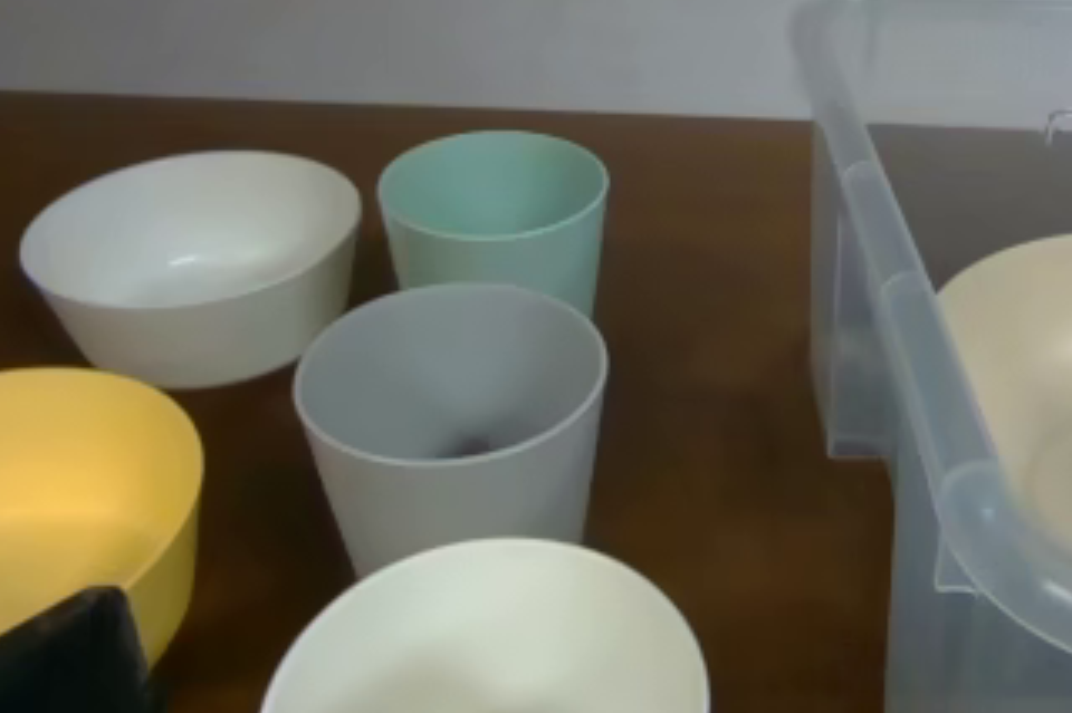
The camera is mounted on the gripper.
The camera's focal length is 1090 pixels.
### which direction does the white bowl at (189, 256) need to be dragged to reach the white cup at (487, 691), right or left?
right

### Is the 24 centimetres finger gap too small to fit the white bowl at (189, 256)? Answer yes or no.
no

### In camera depth, does carrying the white cup to the white bowl at (189, 256) take it farther from the lens or closer to the lens?
farther

### From what you can see on screen, is the white cup up or down from the white bowl at (189, 256)?
down

